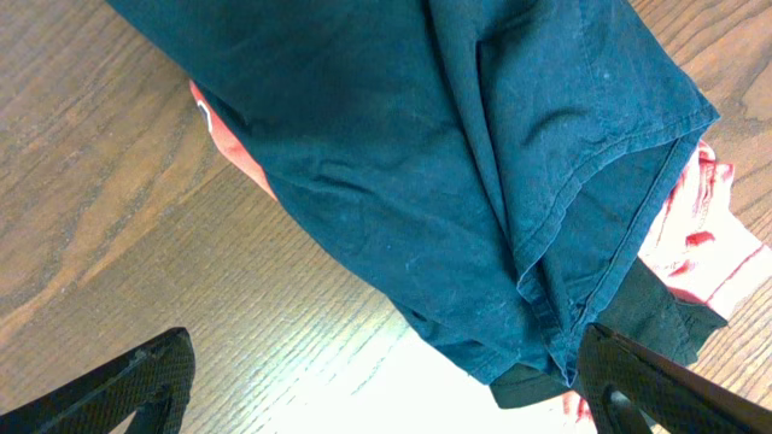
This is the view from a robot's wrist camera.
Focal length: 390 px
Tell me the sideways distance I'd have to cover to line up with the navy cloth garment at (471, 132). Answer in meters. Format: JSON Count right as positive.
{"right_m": 0.048}

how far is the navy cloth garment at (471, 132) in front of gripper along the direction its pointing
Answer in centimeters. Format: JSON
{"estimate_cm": 14.2}

